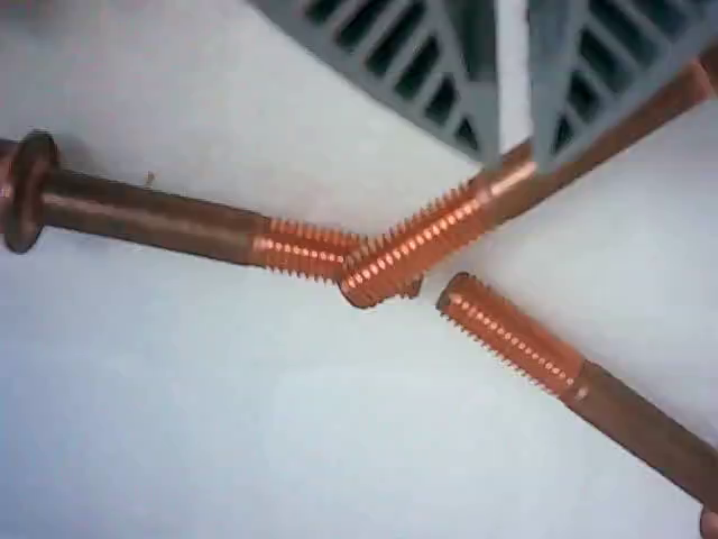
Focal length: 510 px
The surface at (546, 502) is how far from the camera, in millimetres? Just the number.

165

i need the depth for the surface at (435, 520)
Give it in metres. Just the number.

0.159

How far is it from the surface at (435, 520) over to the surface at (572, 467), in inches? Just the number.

2.0

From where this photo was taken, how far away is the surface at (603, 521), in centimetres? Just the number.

16.5

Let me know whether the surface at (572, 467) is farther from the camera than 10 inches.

no

